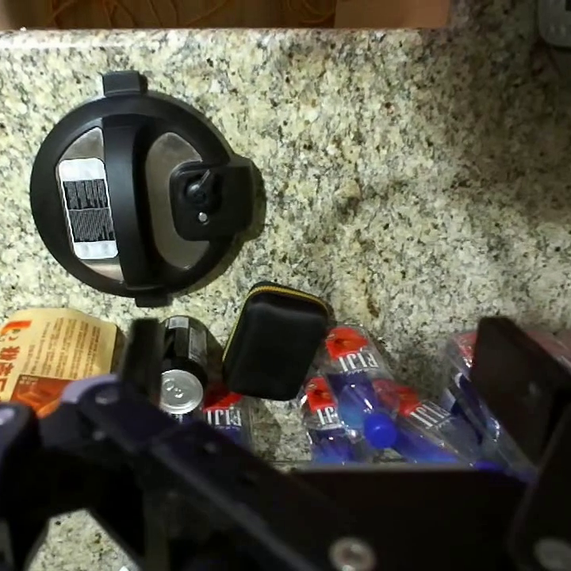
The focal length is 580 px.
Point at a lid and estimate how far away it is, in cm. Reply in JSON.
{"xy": [143, 189], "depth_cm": 57.3}
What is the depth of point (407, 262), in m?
0.68
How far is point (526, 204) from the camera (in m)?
0.66
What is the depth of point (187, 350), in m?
0.62
